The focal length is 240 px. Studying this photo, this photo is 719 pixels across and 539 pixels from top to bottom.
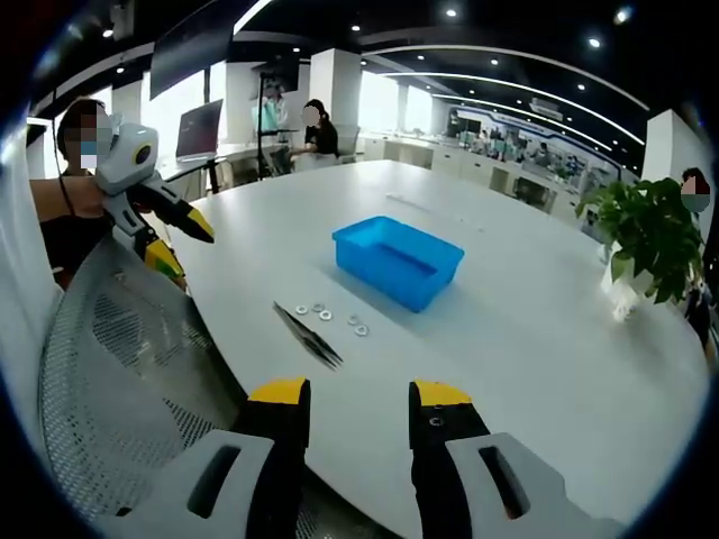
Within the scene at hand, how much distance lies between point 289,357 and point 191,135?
3.306 feet

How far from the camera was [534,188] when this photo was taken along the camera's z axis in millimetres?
2817

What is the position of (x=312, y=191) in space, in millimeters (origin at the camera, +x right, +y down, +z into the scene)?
(-149, -257, 689)

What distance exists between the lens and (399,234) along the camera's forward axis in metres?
0.40

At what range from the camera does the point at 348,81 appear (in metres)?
3.33

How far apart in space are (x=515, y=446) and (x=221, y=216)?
0.66 metres

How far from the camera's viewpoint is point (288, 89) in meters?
1.44

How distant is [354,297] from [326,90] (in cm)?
449.3

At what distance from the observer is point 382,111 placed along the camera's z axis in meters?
4.03

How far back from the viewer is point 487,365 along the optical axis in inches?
9.04

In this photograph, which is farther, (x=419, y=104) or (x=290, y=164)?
(x=419, y=104)

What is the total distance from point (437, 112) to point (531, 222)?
18.010ft

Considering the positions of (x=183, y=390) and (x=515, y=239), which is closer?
(x=183, y=390)

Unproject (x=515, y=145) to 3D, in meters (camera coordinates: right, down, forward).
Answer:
(3.249, -2.743, 3.700)

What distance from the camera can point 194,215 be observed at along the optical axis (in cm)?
22.3

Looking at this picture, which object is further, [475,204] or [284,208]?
[475,204]

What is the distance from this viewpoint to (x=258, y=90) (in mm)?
1368
